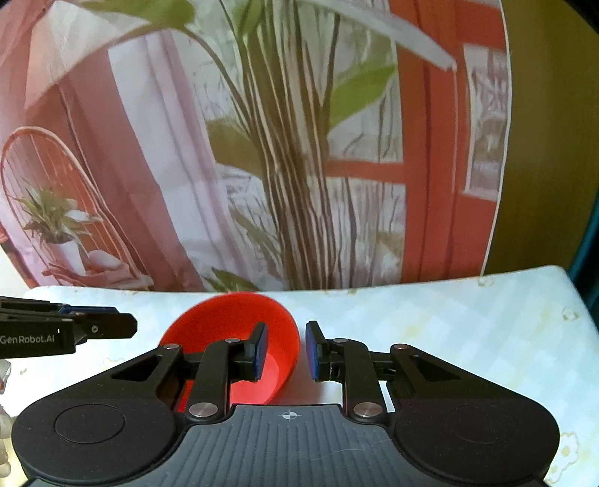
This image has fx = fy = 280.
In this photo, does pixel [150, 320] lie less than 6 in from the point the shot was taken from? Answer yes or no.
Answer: No.
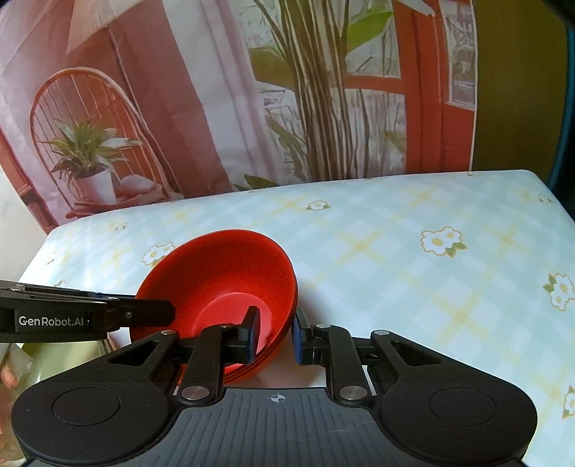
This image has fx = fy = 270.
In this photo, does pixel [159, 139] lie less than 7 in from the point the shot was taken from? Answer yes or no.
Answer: No.
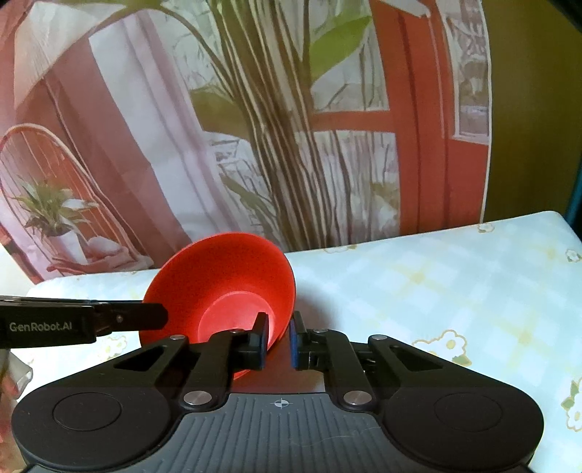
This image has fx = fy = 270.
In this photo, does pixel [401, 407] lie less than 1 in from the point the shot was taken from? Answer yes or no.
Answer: No.
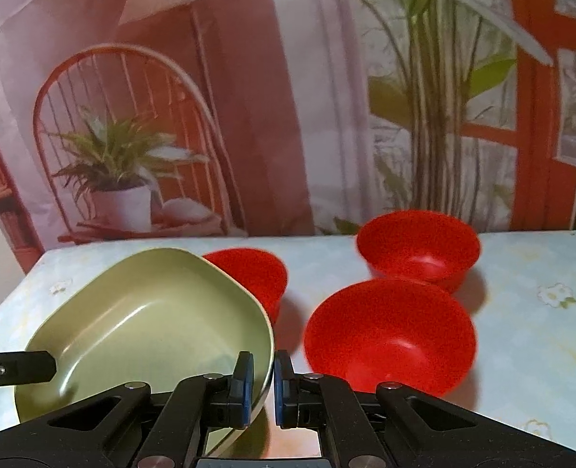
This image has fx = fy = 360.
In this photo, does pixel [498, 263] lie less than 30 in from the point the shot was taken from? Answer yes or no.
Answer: Yes.
